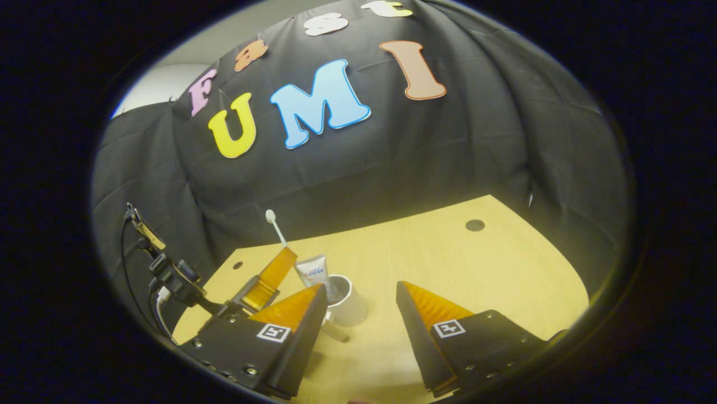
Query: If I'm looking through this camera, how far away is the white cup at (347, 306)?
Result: 21.5 centimeters
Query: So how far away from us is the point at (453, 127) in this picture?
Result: 49.1 centimeters
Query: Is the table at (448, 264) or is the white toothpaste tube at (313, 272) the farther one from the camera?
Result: The table
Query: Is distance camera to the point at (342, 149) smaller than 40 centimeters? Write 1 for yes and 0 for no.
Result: 0
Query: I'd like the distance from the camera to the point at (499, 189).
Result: 55.5 centimeters
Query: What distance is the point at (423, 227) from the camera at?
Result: 45.6 centimeters
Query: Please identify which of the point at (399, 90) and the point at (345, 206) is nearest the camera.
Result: The point at (399, 90)
